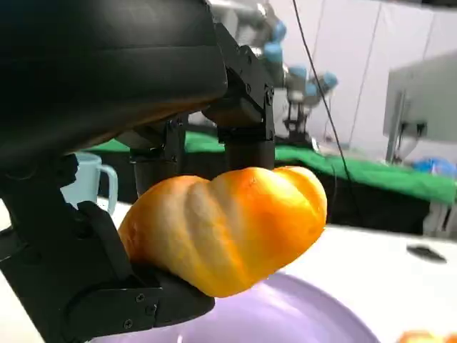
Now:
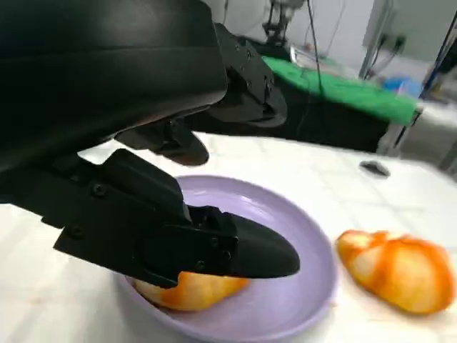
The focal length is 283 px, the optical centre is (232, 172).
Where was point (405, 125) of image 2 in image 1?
[450, 205]
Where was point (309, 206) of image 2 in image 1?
[353, 299]
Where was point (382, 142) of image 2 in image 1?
[427, 224]
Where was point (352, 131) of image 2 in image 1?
[389, 214]
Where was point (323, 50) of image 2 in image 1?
[345, 142]
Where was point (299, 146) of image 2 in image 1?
[331, 229]
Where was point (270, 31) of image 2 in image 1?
[290, 125]
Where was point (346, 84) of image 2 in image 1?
[374, 166]
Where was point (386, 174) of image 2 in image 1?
[441, 257]
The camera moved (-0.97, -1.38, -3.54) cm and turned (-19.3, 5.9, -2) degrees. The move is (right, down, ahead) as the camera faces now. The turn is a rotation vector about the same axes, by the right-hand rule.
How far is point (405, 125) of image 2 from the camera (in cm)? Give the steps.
Match in image 1: (450, 205)
Lens distortion: small
Corrected for the turn = (450, 205) rotated by (19.3, -5.9, 2) degrees = (410, 116)
Disparity in y = 116 - 125 = -9 px, too small to triangulate
Depth ~ 74.5 cm
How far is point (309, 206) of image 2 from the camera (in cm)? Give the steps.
Match in image 1: (353, 299)
Lens distortion: small
Corrected for the turn = (353, 299) rotated by (19.3, -5.9, 2) degrees = (309, 197)
Disparity in y = 197 - 206 = -9 px, too small to triangulate
Depth ~ 36.3 cm
